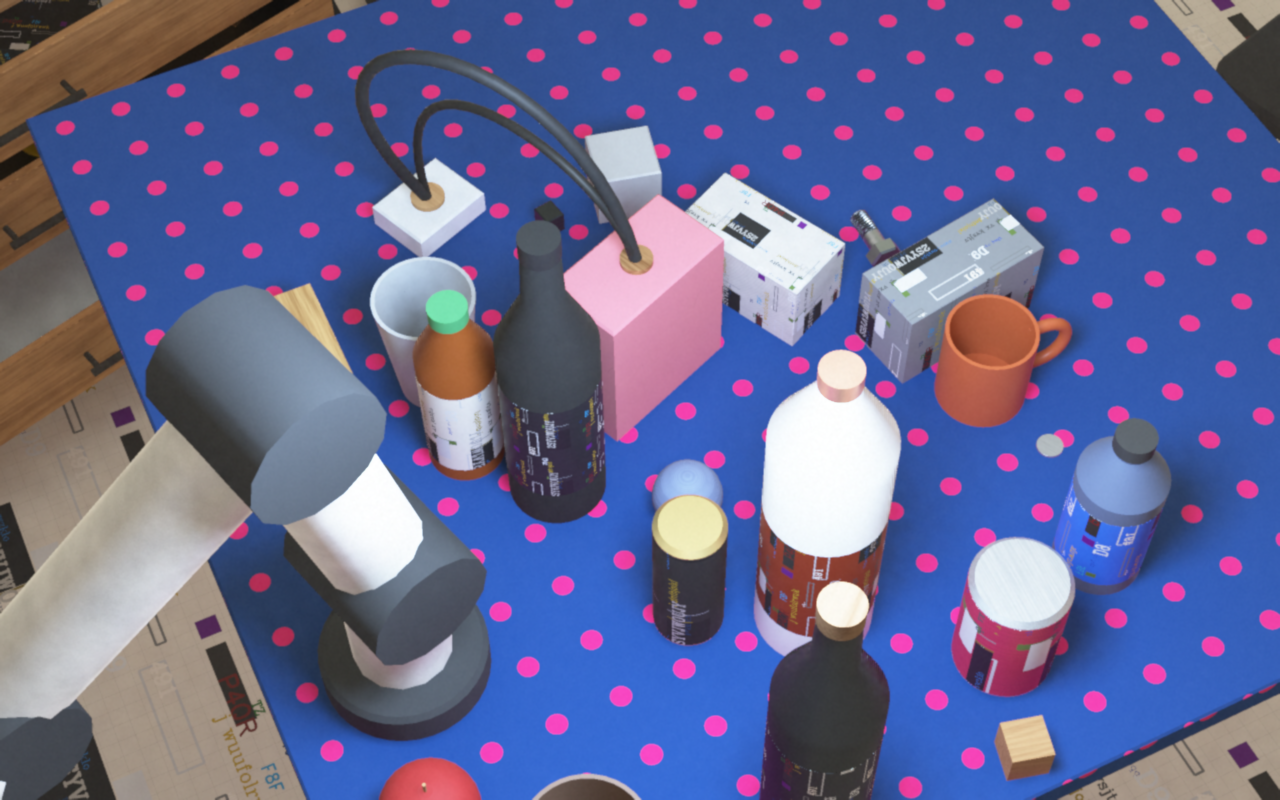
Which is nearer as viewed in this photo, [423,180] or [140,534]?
[140,534]

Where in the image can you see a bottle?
[1113, 508]

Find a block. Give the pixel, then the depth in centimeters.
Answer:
(550, 214), 173.4 centimeters

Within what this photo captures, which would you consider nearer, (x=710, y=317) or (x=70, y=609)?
(x=70, y=609)

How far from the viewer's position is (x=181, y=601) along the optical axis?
255.5 cm

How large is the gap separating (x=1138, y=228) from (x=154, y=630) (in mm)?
1358

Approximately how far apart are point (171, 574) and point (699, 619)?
417 millimetres

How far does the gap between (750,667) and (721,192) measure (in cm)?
40.4

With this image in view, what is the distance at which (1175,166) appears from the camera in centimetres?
178.6

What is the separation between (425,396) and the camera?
1.530 m

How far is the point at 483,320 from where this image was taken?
1.698 meters

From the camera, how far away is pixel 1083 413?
1.639 m

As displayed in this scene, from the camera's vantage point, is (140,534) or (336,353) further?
(336,353)

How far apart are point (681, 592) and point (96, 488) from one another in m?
1.401

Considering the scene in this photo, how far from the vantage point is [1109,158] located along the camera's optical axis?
1.792 metres

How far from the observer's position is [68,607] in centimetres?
125.8

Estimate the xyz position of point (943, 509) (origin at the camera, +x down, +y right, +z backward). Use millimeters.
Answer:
(85, 235, -1589)

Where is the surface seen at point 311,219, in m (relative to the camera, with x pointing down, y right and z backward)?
(-0.155, -0.282, -1.761)

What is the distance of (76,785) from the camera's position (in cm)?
241.5
